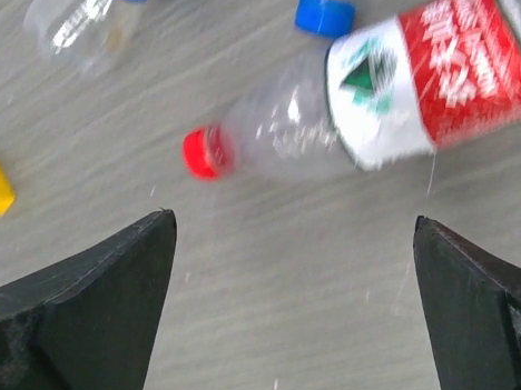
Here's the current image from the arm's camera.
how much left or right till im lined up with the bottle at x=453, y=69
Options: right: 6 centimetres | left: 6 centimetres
right: 6 centimetres
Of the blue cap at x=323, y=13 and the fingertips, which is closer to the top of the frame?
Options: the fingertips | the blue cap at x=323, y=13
the blue cap at x=323, y=13
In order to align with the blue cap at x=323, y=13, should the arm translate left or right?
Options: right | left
right
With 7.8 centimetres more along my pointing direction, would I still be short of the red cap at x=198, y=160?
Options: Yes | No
Yes
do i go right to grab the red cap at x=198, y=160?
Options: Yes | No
No
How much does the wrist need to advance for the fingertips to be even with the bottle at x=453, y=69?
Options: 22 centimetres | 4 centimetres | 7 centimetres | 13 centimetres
7 centimetres
